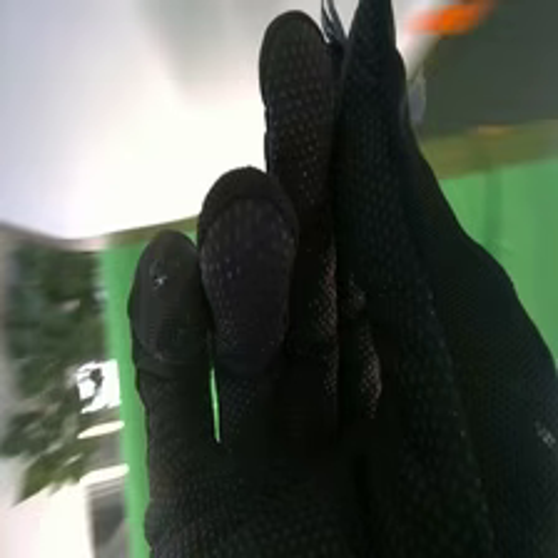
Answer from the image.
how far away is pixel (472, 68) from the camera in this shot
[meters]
approximately 0.174 meters
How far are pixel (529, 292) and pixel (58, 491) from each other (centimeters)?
approximately 348.7 centimeters
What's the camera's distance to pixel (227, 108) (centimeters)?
approximately 16.3 centimeters
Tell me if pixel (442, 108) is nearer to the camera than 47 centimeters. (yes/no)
yes
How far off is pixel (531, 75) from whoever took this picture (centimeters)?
approximately 19.6 centimeters
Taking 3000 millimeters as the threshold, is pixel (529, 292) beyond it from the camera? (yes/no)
no
